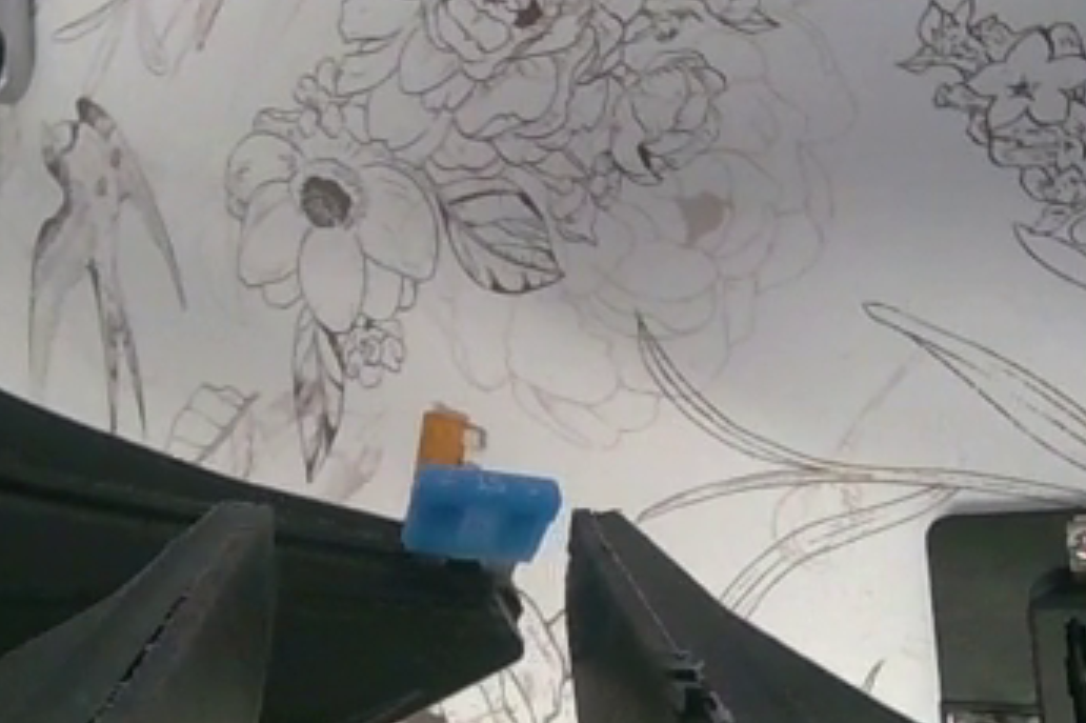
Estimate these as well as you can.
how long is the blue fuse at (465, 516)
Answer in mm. 18 millimeters.
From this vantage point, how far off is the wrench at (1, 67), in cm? 50.0 centimeters.
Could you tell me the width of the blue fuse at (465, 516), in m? 0.013 meters.
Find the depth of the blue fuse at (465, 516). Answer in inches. 6.4 inches.
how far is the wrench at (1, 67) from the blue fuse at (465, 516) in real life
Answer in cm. 40.9 centimeters.
